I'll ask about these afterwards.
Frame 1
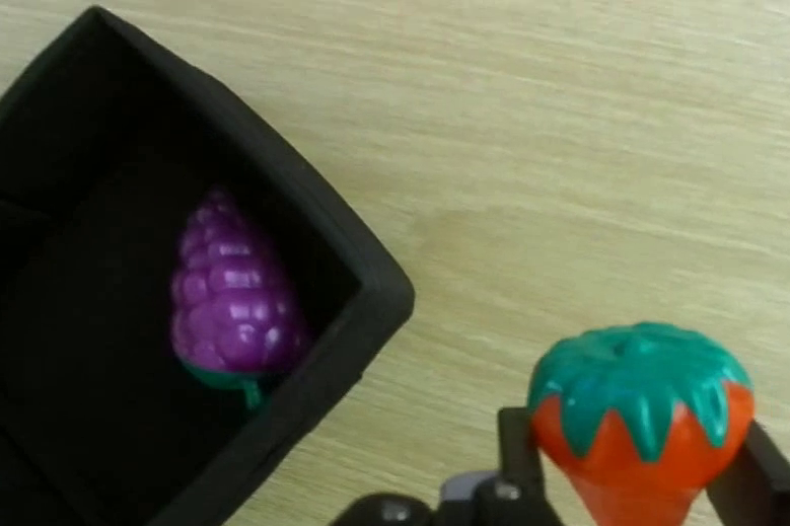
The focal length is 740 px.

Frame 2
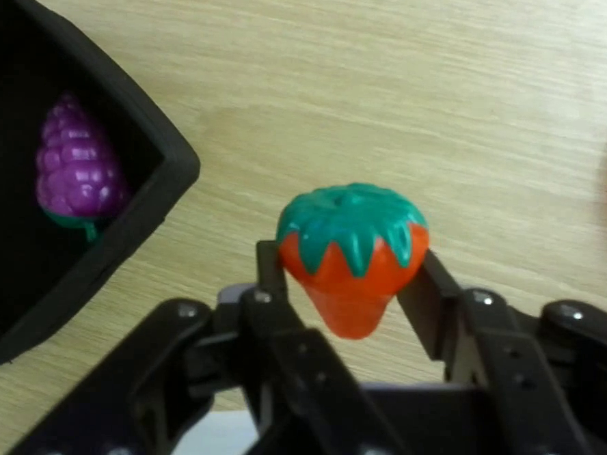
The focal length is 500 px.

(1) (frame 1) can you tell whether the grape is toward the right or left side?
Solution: left
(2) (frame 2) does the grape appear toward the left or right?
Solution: left
